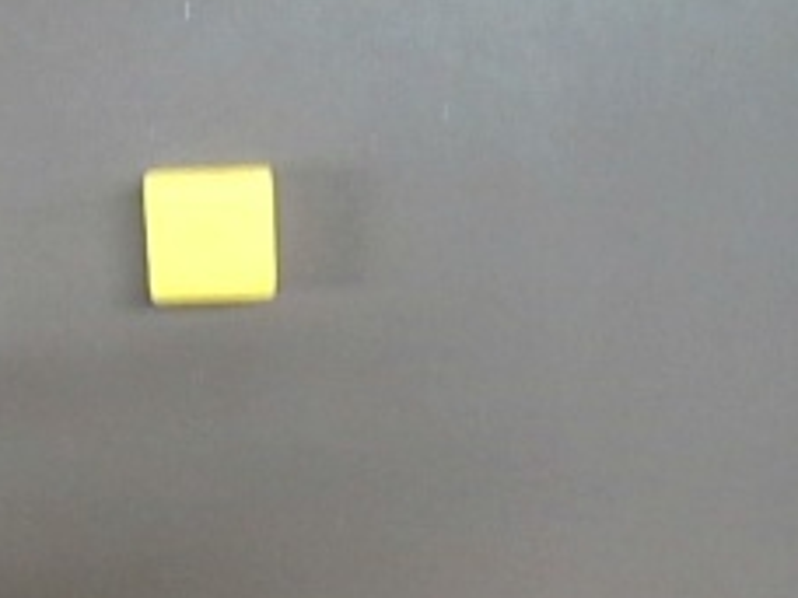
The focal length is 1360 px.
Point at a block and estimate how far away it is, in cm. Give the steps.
Position in the image: (215, 236)
Opposite edges: (210, 169), (210, 302)
Apparent size = 302 - 169 = 133 px
Physical size ≈ 5.0 cm
Depth = focal length * physical size / apparent size = 1360 * 5.0 / 133 = 51.1 cm
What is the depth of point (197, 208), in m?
0.518
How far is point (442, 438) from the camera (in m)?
0.592
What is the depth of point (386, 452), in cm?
59.4
